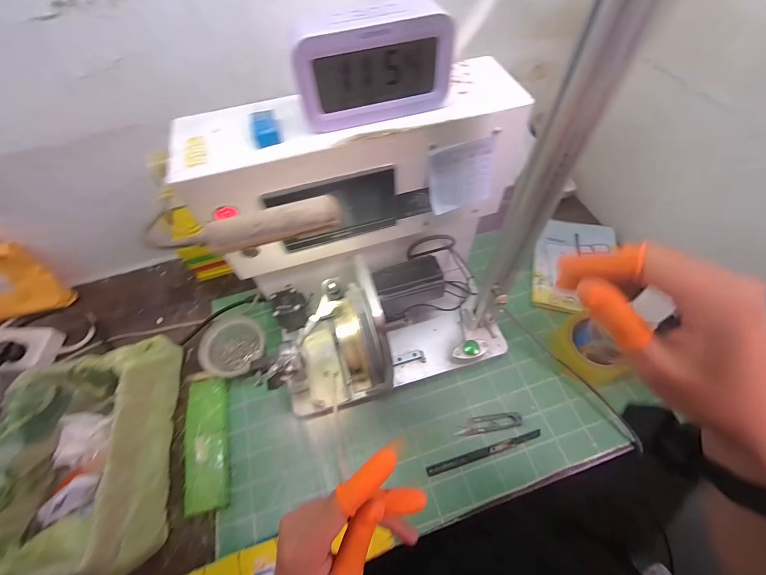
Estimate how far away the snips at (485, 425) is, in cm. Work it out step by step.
Opposite edges: (457, 432), (522, 421)
Real span across the view ~ 9.9 cm
Span in pixels = sqrt((522 - 457)**2 + (432 - 421)**2) = 66 px
Focal length ~ 330 px
Depth = focal length * real span / span in pixels = 330 * 9.9 / 66 = 49.5 cm
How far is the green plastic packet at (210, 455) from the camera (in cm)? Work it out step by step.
Opposite edges: (207, 378), (206, 512)
Real span across the view ~ 19.7 cm
Span in pixels = sqrt((207 - 206)**2 + (512 - 378)**2) = 134 px
Depth = focal length * real span / span in pixels = 330 * 19.7 / 134 = 48.5 cm
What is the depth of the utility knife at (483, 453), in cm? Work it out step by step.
Opposite edges: (426, 472), (540, 433)
Real span across the view ~ 17.1 cm
Span in pixels = sqrt((540 - 426)**2 + (472 - 433)**2) = 120 px
Depth = focal length * real span / span in pixels = 330 * 17.1 / 120 = 47.0 cm
